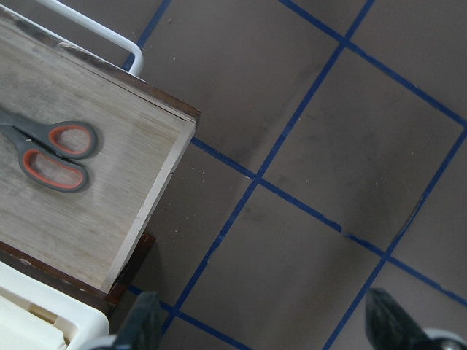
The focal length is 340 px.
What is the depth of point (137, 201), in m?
0.372
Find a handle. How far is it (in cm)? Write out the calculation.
Location: (60, 175)
Edge pixels: (30, 177), (46, 150)
Size in the image = sqrt((46 - 30)^2 + (177 - 150)^2) = 31 px
True size: about 3.3 cm
Distance = focal length * true size / size in the image = 340 * 3.3 / 31 = 36.2 cm
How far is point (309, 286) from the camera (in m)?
0.524
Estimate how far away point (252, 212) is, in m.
0.507
